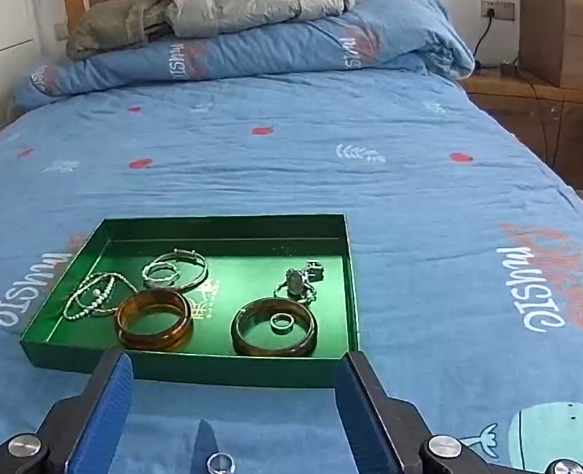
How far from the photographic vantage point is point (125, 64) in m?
1.319

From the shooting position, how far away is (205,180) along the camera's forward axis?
697mm

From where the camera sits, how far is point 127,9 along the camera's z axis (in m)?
1.322

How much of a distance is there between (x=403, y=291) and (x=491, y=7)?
1.798 m

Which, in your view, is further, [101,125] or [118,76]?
[118,76]

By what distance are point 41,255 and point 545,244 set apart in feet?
2.141

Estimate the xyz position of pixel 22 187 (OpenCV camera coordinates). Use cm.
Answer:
(-50.6, -9.8, 73.3)

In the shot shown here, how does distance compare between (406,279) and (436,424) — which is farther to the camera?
(406,279)

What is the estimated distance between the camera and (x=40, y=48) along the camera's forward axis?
70.65 inches

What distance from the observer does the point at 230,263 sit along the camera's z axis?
19.54 inches

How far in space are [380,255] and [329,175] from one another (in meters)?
0.232

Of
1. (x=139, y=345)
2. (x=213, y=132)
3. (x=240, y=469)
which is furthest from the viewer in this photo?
(x=213, y=132)

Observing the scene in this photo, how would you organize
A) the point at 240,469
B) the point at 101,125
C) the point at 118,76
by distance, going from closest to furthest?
the point at 240,469, the point at 101,125, the point at 118,76

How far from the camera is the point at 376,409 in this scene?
0.269ft

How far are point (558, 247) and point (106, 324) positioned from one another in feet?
1.753

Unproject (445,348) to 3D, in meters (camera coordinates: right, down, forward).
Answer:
(0.138, 0.097, 0.372)

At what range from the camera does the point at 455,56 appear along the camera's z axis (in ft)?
4.323

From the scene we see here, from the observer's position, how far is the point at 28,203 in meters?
0.665

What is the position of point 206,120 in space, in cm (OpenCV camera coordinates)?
(-18.8, -26.3, 97.0)

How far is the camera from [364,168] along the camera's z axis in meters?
0.710

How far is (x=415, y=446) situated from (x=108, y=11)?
1.643m

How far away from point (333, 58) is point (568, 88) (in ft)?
3.167

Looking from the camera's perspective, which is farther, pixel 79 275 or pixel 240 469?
pixel 79 275
